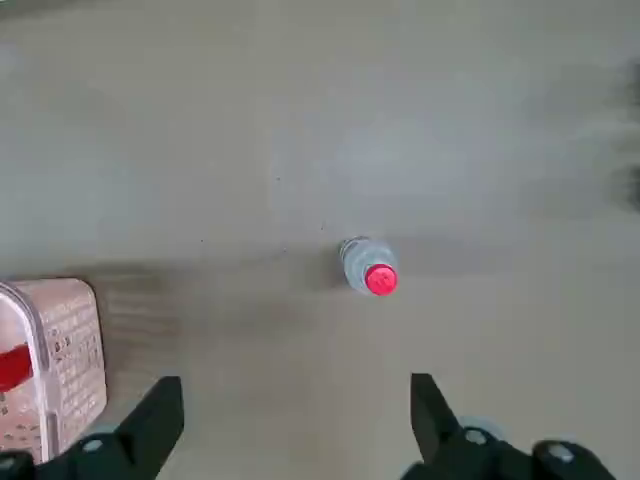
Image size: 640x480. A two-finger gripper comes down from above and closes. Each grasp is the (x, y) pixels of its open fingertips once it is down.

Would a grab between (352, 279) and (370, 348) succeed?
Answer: No

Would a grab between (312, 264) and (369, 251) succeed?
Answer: No

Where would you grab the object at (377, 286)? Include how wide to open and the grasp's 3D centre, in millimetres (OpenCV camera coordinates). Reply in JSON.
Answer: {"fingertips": [[360, 240], [385, 308]], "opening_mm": 80, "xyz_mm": [56, 36, 417]}

